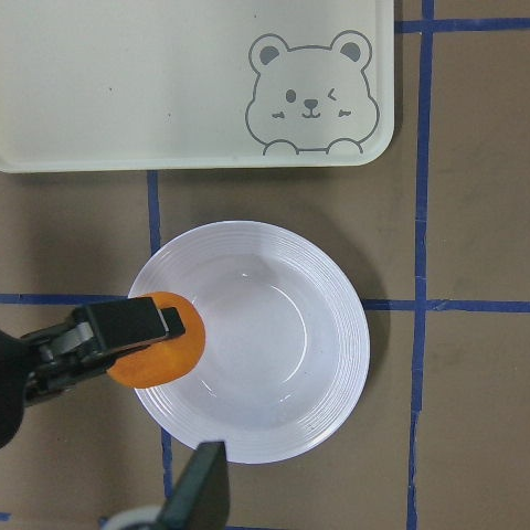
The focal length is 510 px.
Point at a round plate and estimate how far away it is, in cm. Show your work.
Position in the image: (275, 383)
Edges: (244, 221), (258, 463)
Span in the image = √((258 - 244)² + (463 - 221)²) = 242 px
Actual span ≈ 22.3 cm
Distance from the camera = focal length · actual span / span in the image = 510 · 22.3 / 242 = 47.0 cm
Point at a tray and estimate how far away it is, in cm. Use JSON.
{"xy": [115, 83], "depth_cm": 45.1}
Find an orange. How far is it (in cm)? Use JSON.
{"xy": [165, 361], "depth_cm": 36.3}
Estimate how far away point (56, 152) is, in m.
0.466
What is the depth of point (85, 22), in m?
0.444
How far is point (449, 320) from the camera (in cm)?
46.7
